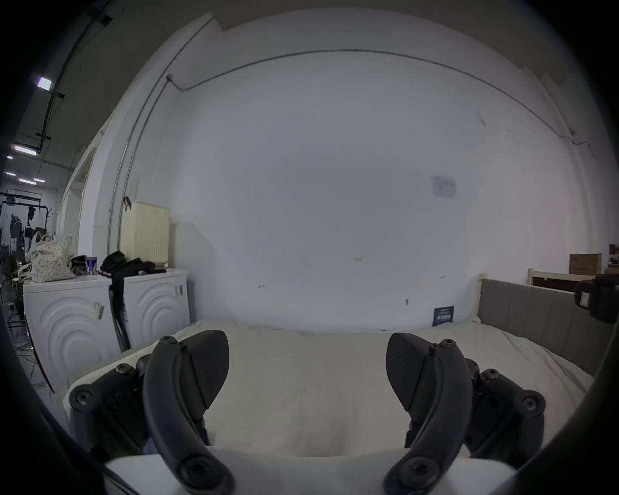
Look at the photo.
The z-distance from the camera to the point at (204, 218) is 1319 mm.
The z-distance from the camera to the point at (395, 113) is 1099 mm.
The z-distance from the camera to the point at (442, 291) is 1029 mm.
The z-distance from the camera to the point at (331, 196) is 1168 mm.
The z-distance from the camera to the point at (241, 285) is 1245 mm.
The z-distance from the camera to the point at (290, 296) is 1186 mm.
